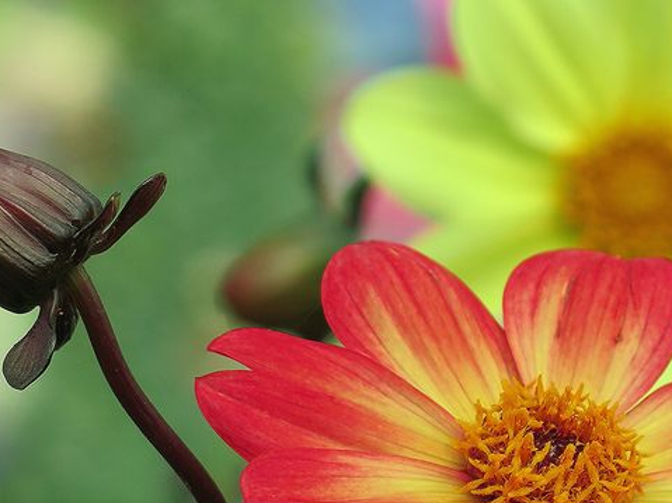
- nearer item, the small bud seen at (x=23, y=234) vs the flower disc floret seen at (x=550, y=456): small bud
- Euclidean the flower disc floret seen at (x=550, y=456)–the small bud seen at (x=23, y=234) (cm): 6.6
